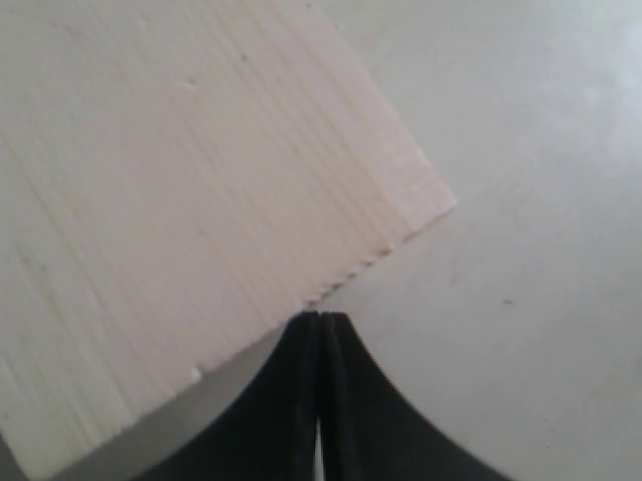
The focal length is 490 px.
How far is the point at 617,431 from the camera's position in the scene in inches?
6.62

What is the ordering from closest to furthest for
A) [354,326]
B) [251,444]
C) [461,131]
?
[251,444], [354,326], [461,131]

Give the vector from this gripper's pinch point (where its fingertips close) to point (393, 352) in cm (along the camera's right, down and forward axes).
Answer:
(2.3, 1.2, 4.1)

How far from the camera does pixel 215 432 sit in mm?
69

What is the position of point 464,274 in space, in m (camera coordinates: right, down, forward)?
(0.051, 0.020, 0.173)

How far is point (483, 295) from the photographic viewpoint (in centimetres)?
17.2

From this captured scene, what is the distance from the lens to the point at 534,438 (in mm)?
162

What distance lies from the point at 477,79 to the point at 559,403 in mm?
121

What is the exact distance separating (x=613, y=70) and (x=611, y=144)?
35mm

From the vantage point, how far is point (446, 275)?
0.171 metres

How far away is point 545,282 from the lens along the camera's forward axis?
0.583 ft

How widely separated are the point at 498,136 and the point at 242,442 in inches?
6.27

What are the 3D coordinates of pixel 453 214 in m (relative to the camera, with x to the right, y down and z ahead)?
(0.049, -0.001, 0.178)

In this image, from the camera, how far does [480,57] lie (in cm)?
19.9

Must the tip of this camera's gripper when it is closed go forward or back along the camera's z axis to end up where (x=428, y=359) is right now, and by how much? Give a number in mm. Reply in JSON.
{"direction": "forward", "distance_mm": 43}

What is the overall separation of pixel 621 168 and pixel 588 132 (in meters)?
0.019

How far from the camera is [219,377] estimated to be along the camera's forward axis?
149 millimetres

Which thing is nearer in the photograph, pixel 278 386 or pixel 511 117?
pixel 278 386

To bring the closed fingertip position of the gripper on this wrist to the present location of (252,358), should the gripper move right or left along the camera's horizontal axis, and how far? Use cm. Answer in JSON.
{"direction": "left", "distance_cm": 2.2}

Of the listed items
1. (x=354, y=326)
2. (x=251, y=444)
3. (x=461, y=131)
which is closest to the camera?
(x=251, y=444)

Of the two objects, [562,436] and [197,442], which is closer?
[197,442]

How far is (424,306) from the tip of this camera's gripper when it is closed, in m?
0.058

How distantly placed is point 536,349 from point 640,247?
61 millimetres

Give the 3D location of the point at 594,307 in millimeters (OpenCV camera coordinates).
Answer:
(99, 32, 179)

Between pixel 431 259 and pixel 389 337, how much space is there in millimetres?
31

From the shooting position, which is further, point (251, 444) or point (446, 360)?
point (446, 360)

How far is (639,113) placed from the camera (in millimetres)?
206
